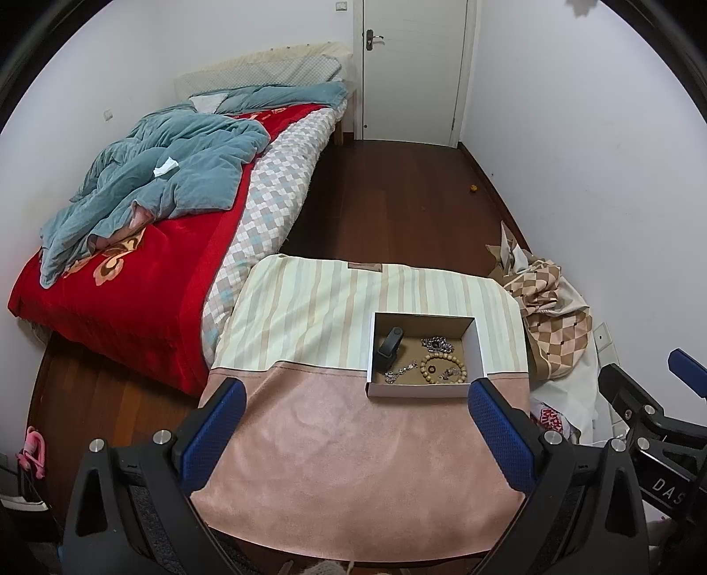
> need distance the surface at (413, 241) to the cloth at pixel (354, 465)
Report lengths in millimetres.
Best guess: 1116 millimetres.
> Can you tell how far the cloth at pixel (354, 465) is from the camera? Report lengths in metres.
I'd estimate 0.351 metres.
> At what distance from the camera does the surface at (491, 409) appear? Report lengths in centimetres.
I'd say 8.8 centimetres.
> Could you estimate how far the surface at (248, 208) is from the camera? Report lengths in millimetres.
The surface at (248, 208) sits about 673 millimetres away.
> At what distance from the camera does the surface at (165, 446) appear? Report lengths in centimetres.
I'd estimate 6.0 centimetres.
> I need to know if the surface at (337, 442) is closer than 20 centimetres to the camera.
No
